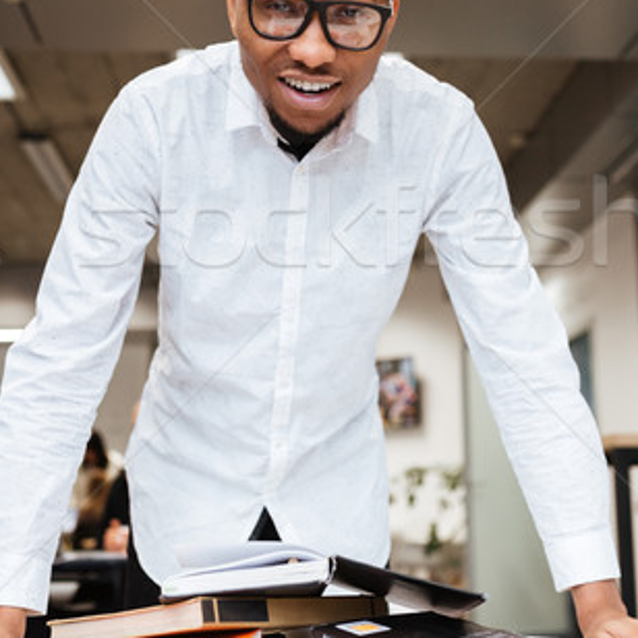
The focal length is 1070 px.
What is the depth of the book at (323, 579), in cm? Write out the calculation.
Endpoints: (165, 581), (486, 597)
Physical size ≈ 22.3 cm
Apparent size = sqrt((486 - 165)^2 + (597 - 581)^2) = 321 px
Distance from the camera = focal length * physical size / apparent size = 1070 * 22.3 / 321 = 74.3 cm
